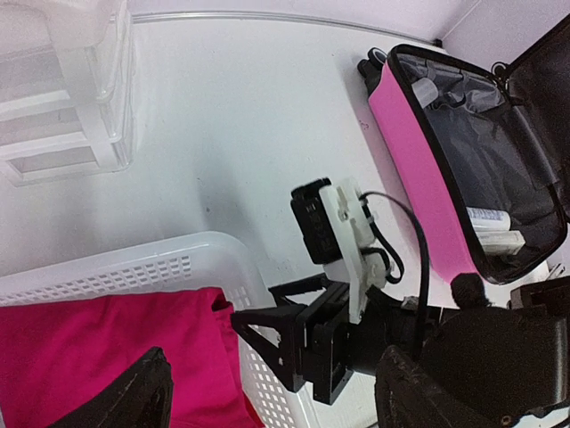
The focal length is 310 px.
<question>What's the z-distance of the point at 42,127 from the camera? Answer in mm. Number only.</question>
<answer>236</answer>
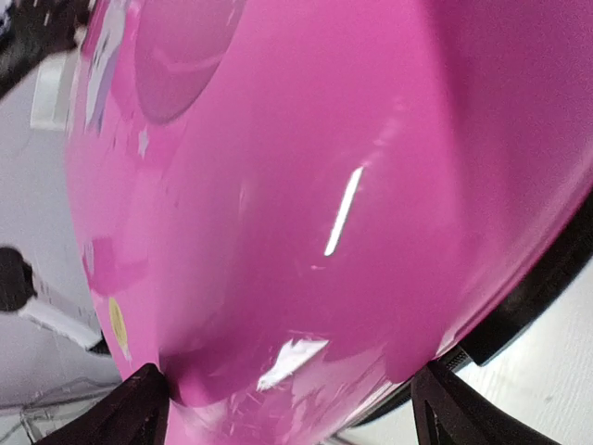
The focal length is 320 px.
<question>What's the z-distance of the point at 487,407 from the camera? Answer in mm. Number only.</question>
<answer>60</answer>
